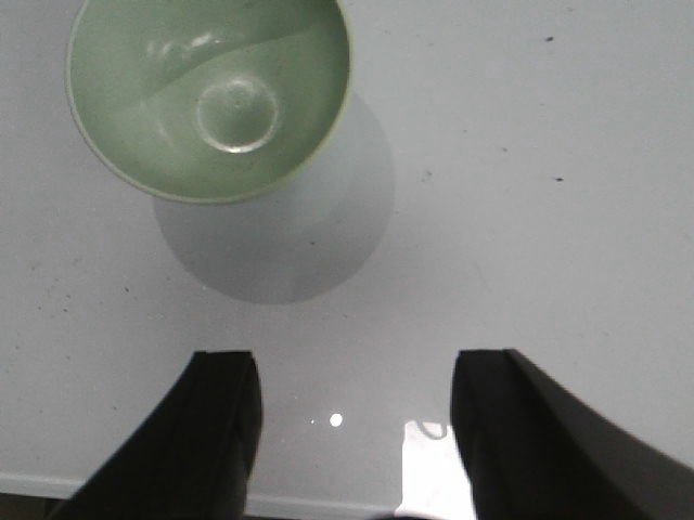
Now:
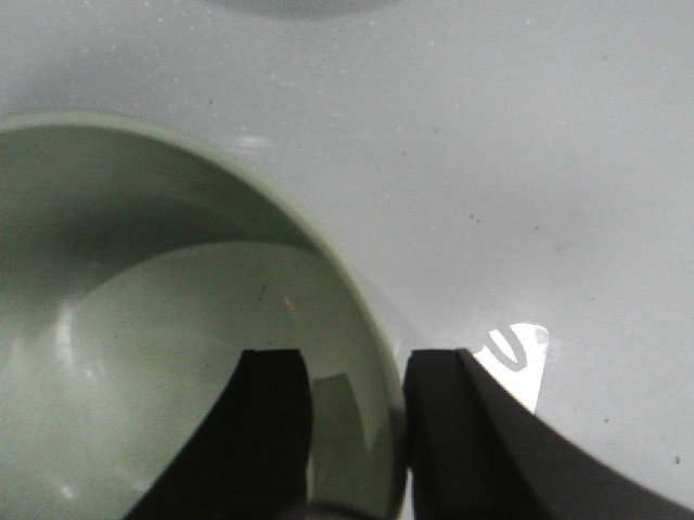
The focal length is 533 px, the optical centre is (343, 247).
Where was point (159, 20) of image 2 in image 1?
out of view
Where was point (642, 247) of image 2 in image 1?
[473, 46]
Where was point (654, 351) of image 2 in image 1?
[486, 98]
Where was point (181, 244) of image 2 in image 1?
[235, 49]
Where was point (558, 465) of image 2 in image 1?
on the gripper
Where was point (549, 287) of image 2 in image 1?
[429, 69]
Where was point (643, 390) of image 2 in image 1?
[483, 119]
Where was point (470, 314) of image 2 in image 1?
[390, 85]
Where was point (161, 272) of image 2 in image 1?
[223, 63]
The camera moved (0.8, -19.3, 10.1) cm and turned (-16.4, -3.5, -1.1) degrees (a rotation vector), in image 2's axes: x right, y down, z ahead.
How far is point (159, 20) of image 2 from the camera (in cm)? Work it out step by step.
Same point in image 1: out of view, so can't triangulate
Depth ≈ 15.8 cm
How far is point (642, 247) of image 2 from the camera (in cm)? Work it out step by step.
Same point in image 1: (473, 46)
Lens distortion: small
With the camera's turn undone = (473, 46) rotated by (16.4, 3.5, 1.1) degrees = (541, -158)
Disparity in y = -158 - 247 = -405 px
Pixels from centre = -158 - 247 = -405 px
Depth = (focal length × move down - pixels from centre × move ahead) / disparity = (533 × (-19.3) - (-405) × 10.1) / (-405) = (-10286.9 - (-4090.5)) / (-405) = -6196.4 / (-405) = 15.3 cm
